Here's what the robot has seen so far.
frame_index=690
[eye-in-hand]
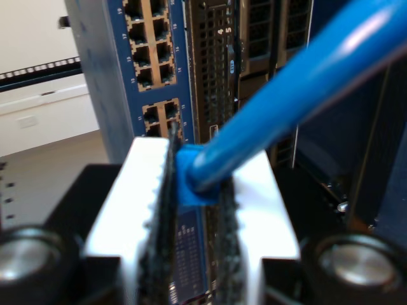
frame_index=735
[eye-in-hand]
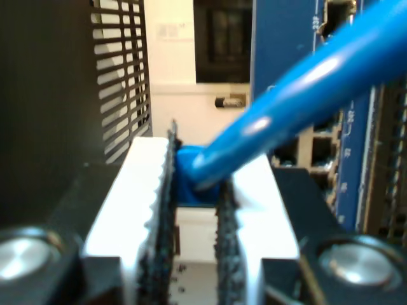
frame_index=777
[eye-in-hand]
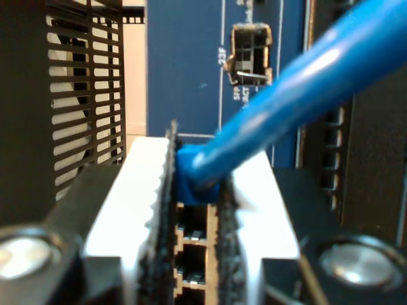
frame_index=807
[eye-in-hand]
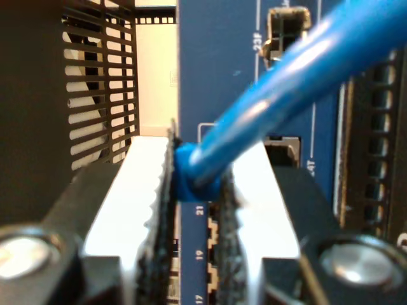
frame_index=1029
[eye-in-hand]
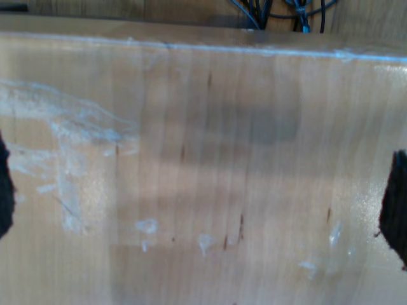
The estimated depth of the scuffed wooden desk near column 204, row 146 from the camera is 5 in.
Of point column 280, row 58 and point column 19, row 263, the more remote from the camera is point column 19, row 263.
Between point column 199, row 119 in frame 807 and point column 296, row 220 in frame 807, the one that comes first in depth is point column 296, row 220 in frame 807.
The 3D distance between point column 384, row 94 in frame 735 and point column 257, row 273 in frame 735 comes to 4 in.
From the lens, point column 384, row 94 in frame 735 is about 6 in away.
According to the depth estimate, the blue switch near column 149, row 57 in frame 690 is 10 in from the camera.
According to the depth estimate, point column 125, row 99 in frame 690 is 10 in from the camera.
